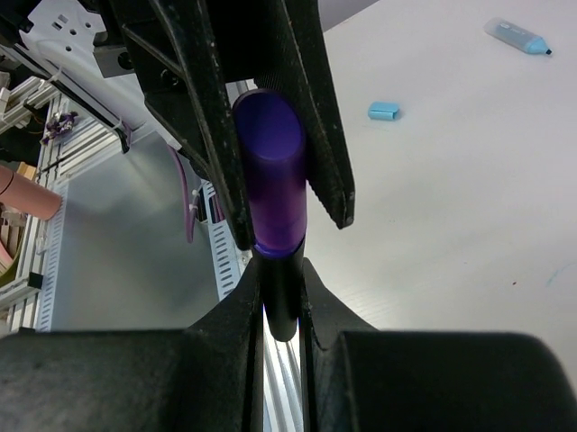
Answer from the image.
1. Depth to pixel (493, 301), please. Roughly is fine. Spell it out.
Thirty-six centimetres
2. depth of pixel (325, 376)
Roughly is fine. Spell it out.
Five centimetres
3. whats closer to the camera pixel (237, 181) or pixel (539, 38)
Pixel (237, 181)
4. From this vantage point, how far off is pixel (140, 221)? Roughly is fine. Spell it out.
Sixty-four centimetres
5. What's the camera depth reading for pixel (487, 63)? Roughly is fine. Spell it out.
Forty-eight centimetres
